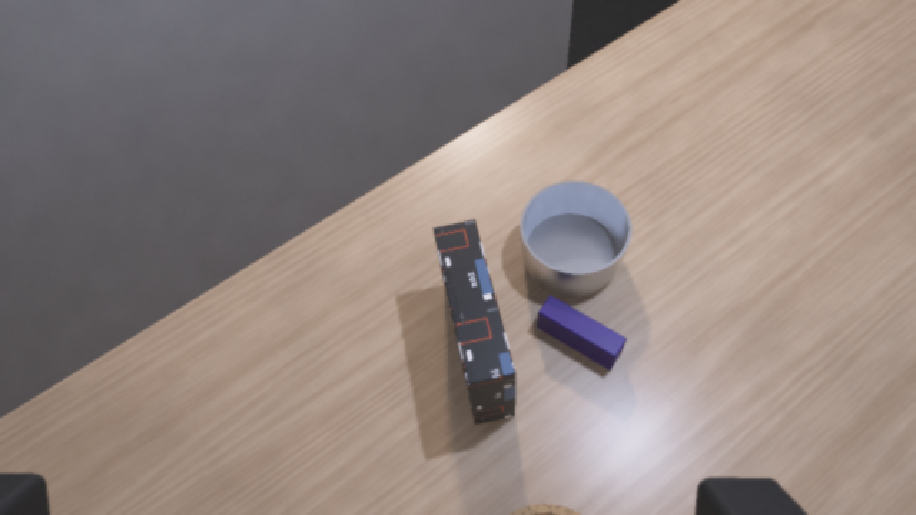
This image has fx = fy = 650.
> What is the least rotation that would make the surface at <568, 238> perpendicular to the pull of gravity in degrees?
~0°.
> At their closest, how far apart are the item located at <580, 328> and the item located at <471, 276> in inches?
~1.1 inches.
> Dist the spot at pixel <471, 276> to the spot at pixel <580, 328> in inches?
~3.3 inches.
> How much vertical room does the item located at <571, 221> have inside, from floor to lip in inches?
~1.3 inches.
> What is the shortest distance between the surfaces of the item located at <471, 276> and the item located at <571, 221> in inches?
~1.2 inches.
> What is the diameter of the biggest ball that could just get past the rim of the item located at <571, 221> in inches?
~2.7 inches.
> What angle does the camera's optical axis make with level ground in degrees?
~60°.
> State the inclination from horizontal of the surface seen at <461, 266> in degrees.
~0°.
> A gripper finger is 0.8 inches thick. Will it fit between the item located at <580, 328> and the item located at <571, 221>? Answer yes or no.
No.
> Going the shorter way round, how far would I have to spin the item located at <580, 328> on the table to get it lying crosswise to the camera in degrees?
~35°.
